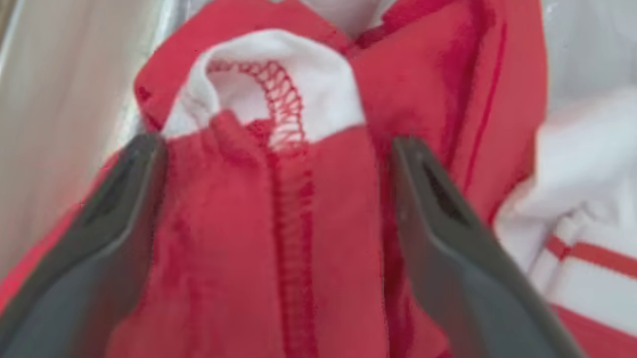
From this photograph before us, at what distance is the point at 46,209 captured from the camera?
13.9cm

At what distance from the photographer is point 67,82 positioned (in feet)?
0.453

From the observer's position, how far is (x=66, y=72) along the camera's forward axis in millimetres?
137

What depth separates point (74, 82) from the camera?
140mm

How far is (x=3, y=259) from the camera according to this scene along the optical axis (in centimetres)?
12.6

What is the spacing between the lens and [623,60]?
162mm

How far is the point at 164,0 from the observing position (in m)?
0.152

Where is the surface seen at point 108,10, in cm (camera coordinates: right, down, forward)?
(-5.6, -4.5, 14.2)

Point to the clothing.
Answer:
(263, 277)

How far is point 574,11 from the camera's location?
16.4 centimetres

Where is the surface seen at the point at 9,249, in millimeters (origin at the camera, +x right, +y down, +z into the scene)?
(-74, 17, 128)
